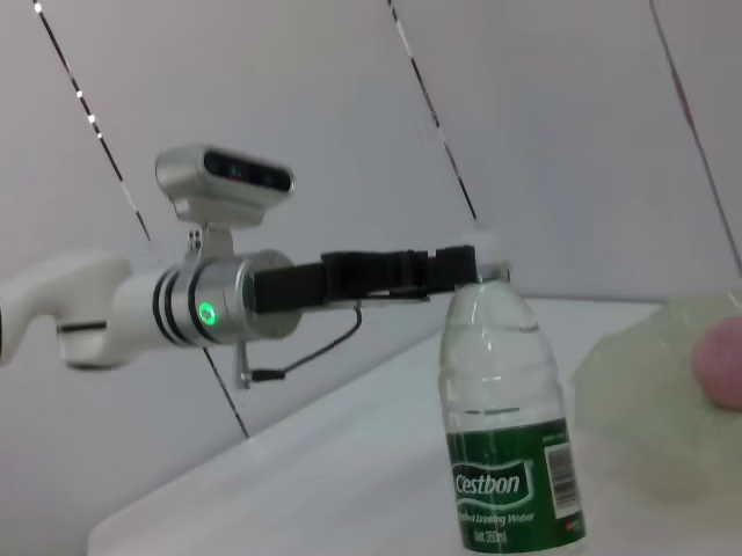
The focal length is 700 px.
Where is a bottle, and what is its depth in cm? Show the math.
Pixel: (501, 390)
Endpoints: (445, 427), (563, 407)
Size in the image = √((563 − 445)² + (427 − 407)²) = 120 px
Actual size ≈ 6.1 cm
Depth = focal length × actual size / size in the image = 700 × 6.1 / 120 = 35.6 cm
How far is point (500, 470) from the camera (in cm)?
34.6
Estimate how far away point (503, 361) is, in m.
0.350
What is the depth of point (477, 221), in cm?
97.4
